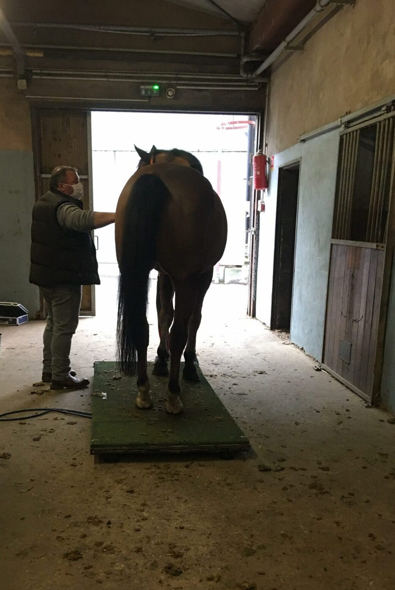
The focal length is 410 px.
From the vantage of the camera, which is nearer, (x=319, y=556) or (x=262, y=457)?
(x=319, y=556)

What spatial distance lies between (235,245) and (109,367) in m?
6.66

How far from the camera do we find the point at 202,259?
86.3 inches

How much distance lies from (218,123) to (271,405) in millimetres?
8368

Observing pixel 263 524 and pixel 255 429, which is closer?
pixel 263 524

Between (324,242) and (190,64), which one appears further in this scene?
(190,64)

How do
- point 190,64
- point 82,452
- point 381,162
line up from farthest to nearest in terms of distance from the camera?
1. point 190,64
2. point 381,162
3. point 82,452

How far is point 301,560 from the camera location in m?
1.38

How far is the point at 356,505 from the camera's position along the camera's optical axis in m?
1.69

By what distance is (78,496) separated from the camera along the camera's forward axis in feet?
5.54

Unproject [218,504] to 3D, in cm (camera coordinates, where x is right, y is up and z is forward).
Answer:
(8, -85, 167)

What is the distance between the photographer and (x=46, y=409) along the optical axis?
2512 mm

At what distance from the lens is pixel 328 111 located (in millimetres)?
3371

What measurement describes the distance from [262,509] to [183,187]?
1519mm

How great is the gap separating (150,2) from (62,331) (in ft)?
13.2

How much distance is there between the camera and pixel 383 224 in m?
2.71

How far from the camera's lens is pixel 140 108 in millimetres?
4941

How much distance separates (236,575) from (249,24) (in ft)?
17.4

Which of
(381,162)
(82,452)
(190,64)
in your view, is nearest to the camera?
(82,452)

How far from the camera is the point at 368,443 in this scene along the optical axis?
223 cm

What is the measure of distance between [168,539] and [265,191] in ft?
14.3

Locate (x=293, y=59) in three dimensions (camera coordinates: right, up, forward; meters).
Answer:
(0.97, 2.37, 4.14)

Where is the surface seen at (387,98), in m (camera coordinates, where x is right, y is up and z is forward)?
(1.18, 1.22, 2.54)
